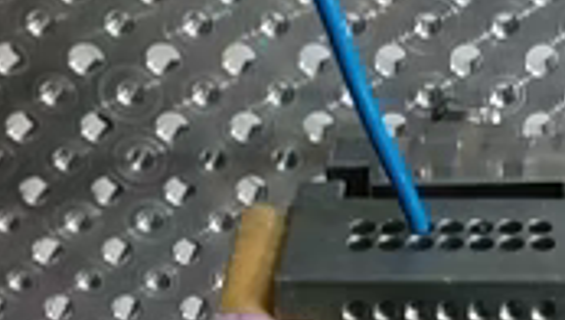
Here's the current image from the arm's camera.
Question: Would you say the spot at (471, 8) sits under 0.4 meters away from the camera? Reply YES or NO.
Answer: YES.

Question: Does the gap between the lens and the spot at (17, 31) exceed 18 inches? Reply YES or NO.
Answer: NO.

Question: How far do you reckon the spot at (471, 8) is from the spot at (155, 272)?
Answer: 123 millimeters.

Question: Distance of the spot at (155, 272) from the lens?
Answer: 300 millimeters.

